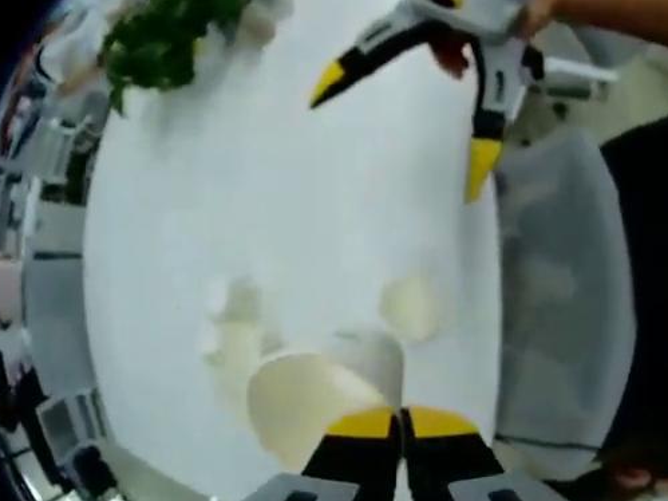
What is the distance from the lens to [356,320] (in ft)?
1.311

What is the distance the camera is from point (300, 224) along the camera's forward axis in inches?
17.23

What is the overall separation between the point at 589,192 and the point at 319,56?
19.89 inches

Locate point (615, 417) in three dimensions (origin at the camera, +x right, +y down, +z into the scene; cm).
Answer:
(29.7, 17.6, 15.2)

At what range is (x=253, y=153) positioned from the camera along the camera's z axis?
1.573 feet

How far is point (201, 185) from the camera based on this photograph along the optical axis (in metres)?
0.513

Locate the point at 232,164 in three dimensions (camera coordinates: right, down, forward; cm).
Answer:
(-19.4, -16.1, 49.3)

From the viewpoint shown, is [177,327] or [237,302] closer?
[237,302]

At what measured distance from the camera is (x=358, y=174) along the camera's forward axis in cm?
41.6

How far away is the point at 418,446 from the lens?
6.6 cm

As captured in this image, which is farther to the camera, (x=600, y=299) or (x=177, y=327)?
(x=177, y=327)

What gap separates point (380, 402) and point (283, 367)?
1.55 inches

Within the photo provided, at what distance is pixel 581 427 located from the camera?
0.193 metres

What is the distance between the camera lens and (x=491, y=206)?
0.353 metres

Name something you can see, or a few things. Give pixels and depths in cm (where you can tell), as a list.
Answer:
- white table (271, 197): 45.8 cm
- grey chair (558, 291): 28.3 cm
- green plant (170, 30)
- single cup (407, 307): 30.3 cm
- white paper cup (300, 409): 10.0 cm

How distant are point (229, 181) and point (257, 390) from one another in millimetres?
455

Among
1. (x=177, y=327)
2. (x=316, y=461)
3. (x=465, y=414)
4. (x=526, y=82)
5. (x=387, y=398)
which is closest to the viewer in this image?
(x=316, y=461)

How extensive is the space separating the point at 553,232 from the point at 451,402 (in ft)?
0.930
